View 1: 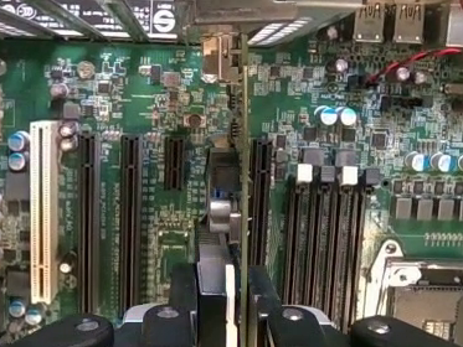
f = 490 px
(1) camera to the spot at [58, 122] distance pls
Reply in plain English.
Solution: About 223 mm from the camera.
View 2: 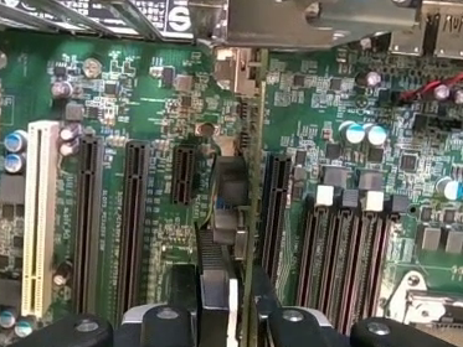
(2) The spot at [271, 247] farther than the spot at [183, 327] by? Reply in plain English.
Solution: 113 mm.
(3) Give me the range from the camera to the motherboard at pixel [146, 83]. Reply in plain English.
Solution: Maybe 209 mm.
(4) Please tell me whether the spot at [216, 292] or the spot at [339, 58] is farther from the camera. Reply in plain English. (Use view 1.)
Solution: The spot at [339, 58] sits farther back.
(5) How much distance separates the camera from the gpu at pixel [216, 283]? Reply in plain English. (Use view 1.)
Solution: Its depth is about 135 mm.
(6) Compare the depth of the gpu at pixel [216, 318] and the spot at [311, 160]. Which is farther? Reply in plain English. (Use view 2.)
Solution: The spot at [311, 160].
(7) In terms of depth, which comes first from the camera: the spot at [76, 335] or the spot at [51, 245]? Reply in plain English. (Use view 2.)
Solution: The spot at [76, 335] is closer to the camera.
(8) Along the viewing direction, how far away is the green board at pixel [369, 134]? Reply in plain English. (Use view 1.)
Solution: Around 241 mm.
